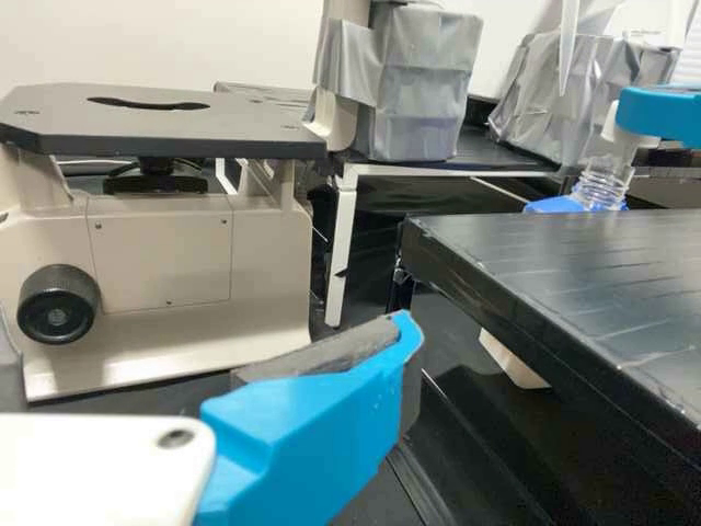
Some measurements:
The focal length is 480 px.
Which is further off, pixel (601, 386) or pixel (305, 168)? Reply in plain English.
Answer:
That's pixel (305, 168).
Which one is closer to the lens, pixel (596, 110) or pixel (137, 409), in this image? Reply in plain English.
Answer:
It's pixel (137, 409).
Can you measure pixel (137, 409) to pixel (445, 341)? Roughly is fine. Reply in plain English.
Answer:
Approximately 26 centimeters.
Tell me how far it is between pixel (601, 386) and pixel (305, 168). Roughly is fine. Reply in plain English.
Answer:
Straight line: 29 centimeters.
